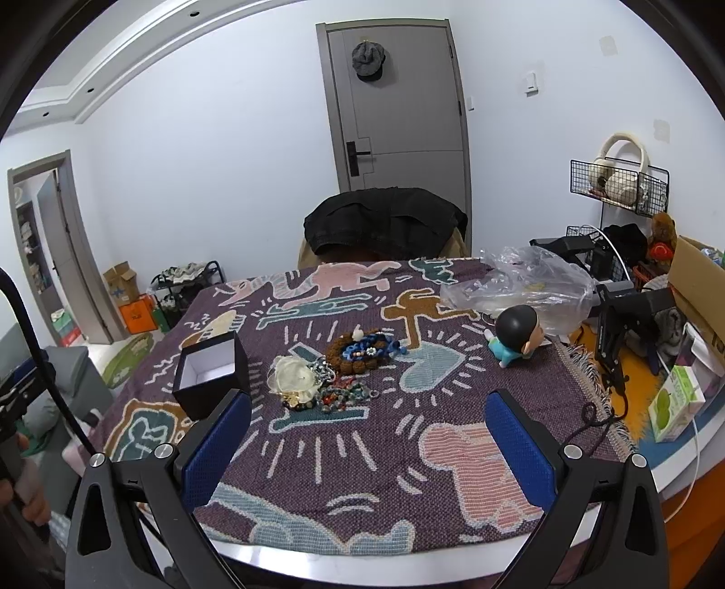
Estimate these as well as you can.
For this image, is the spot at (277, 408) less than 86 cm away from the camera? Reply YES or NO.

YES

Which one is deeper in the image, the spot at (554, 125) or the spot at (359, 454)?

the spot at (554, 125)

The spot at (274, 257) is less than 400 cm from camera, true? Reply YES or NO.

YES

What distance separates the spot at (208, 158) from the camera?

152.0 cm

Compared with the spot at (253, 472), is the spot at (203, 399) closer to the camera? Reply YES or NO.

NO

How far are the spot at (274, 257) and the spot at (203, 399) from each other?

177.1 cm

